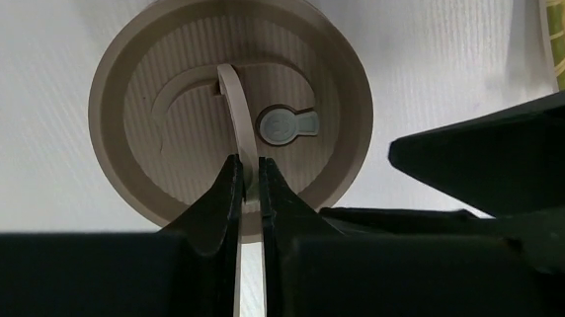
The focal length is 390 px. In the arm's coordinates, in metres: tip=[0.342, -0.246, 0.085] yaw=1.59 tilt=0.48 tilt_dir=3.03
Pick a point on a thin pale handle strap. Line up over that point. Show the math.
Thin pale handle strap: at (231, 88)
Spot straight below the gripper: (255, 167)
Error right in the image ≈ -0.008 m
Error up in the image ≈ 0.030 m
Image right, in the arm's axes = (cos(yaw), sin(yaw)) = (cos(1.59), sin(1.59)) = (-0.019, 1.000)
Image up, in the arm's axes = (-sin(yaw), cos(yaw)) = (-1.000, -0.019)
Move = error right · image right + error up · image up = -0.008 · (-0.019, 1.000) + 0.030 · (-1.000, -0.019) = (-0.030, -0.009) m
Target = tip + move = (0.342, -0.246) + (-0.030, -0.009) = (0.312, -0.255) m
Distance to move = √((-0.030)² + (-0.009)²) = 0.031 m
Lined up before the move (within 0.02 m)? 0.031 ≥ 0.02, so no
